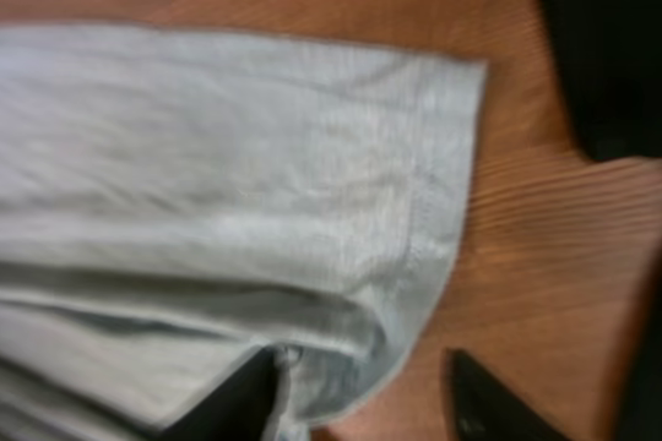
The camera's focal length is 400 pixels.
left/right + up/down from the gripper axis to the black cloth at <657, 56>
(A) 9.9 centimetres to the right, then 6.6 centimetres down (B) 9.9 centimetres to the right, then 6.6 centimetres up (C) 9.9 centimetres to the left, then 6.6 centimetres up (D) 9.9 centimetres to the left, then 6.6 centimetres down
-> B
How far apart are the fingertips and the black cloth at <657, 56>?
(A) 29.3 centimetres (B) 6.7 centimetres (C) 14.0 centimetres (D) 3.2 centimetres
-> C
